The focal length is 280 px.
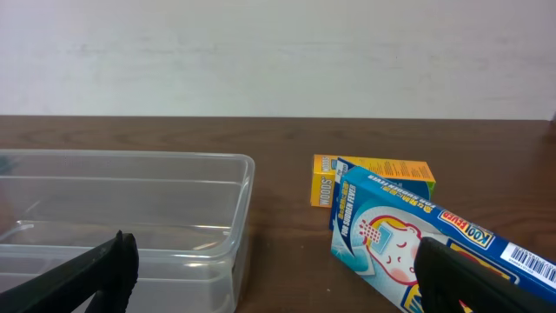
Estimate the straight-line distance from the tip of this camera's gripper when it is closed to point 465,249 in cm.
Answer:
16.2

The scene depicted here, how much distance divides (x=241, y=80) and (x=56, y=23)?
372 millimetres

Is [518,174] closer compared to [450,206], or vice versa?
[450,206]

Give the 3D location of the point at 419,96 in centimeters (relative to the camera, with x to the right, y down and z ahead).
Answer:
(29.9, -12.3, 58.4)

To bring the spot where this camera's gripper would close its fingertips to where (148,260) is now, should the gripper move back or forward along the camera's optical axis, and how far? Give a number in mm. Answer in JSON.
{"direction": "forward", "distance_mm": 99}

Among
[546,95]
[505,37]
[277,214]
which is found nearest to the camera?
[277,214]

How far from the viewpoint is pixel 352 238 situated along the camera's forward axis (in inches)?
10.71

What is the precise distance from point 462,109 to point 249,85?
1.490ft

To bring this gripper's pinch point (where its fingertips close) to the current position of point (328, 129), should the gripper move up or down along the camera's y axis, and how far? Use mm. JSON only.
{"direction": "up", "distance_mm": 86}

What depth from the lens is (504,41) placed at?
1.730 ft

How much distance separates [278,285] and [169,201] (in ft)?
0.50

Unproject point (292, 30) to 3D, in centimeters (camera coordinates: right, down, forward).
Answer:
(3.2, -23.5, 53.2)

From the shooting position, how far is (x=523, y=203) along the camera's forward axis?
1.213ft

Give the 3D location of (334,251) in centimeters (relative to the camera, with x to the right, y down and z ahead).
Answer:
(6.2, 10.3, 30.0)

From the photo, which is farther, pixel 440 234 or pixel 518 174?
pixel 518 174

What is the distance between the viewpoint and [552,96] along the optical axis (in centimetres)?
57.3

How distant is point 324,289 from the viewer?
0.27 m

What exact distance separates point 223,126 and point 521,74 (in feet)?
1.98

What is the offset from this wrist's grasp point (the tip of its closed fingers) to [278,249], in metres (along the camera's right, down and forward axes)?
(0.003, 0.069, 0.217)

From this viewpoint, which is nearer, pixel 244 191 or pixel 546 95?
pixel 244 191

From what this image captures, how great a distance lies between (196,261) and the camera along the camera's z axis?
0.20 metres

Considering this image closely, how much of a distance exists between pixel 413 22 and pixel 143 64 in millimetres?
530

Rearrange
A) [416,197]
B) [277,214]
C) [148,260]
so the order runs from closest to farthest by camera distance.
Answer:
[148,260] → [416,197] → [277,214]

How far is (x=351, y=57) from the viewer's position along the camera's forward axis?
55.2 centimetres

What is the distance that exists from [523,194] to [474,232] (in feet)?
0.93

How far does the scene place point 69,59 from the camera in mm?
575

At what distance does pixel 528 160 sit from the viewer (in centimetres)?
45.9
